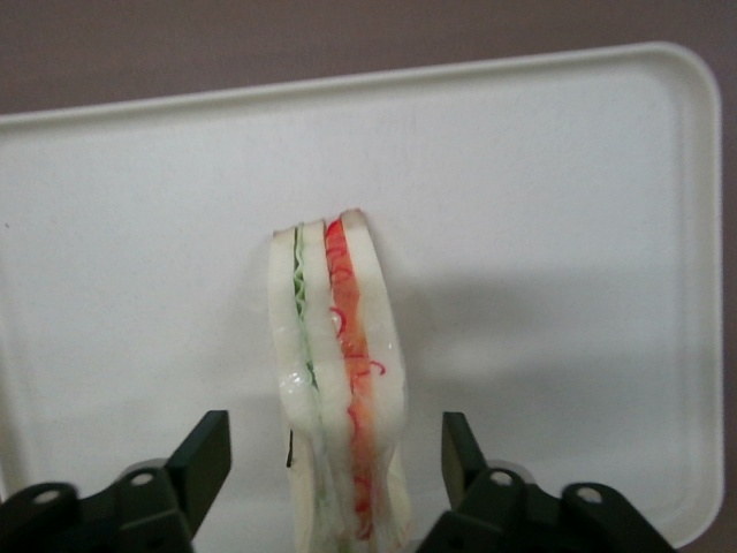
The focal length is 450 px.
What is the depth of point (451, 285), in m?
0.231
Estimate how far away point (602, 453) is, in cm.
24.6
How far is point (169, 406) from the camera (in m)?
0.234
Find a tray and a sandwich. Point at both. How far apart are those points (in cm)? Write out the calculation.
Tray: pixel (553, 207), depth: about 22.8 cm
Sandwich: pixel (340, 369), depth: about 16.8 cm
Difference in the image plane: about 12.6 cm
Depth difference = 22.8 - 16.8 = 6.0 cm
Distance = sqrt(difference in the image plane^2 + depth difference^2) = sqrt(12.6^2 + 6.0^2) = 14.0 cm
